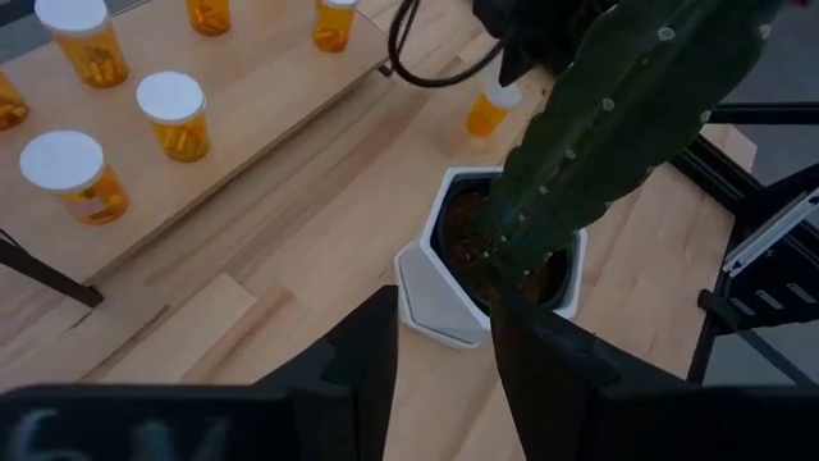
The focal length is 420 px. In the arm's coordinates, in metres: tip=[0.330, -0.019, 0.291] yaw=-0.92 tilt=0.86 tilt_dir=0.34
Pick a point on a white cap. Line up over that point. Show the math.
White cap: pixel (60, 158)
Where the gripper would land: (314, 398)
Gap right in the picture ~ -0.192 m
Gap up in the picture ~ 0.135 m
Picture right, in the arm's axes = (cos(yaw), sin(yaw)) = (cos(-0.92), sin(-0.92)) = (0.606, -0.796)
Picture up, in the arm's axes = (-sin(yaw), cos(yaw)) = (0.796, 0.606)
Move = gap right * picture right + gap up * picture up = -0.192 * (0.606, -0.796) + 0.135 * (0.796, 0.606) = (-0.009, 0.235) m
Target = tip + move = (0.330, -0.019) + (-0.009, 0.235) = (0.321, 0.216) m
Distance to move = sqrt((-0.009)**2 + 0.235**2) = 0.235 m
Lined up before moving (within 0.02 m)? 0.235 >= 0.02, so no
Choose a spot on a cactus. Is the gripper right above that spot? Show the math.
Cactus: pixel (669, 51)
Where the gripper would land: (314, 398)
Gap right in the picture ~ 0.082 m
Gap up in the picture ~ 0.097 m
Picture right, in the arm's axes = (cos(yaw), sin(yaw)) = (cos(-0.92), sin(-0.92)) = (0.606, -0.796)
Picture up, in the arm's axes = (-sin(yaw), cos(yaw)) = (0.796, 0.606)
Move = gap right * picture right + gap up * picture up = 0.082 * (0.606, -0.796) + 0.097 * (0.796, 0.606) = (0.127, -0.006) m
Target = tip + move = (0.330, -0.019) + (0.127, -0.006) = (0.457, -0.025) m
Distance to move = sqrt(0.127**2 + (-0.006)**2) = 0.127 m
Lined up (within 0.02 m)? 0.127 >= 0.02, so no
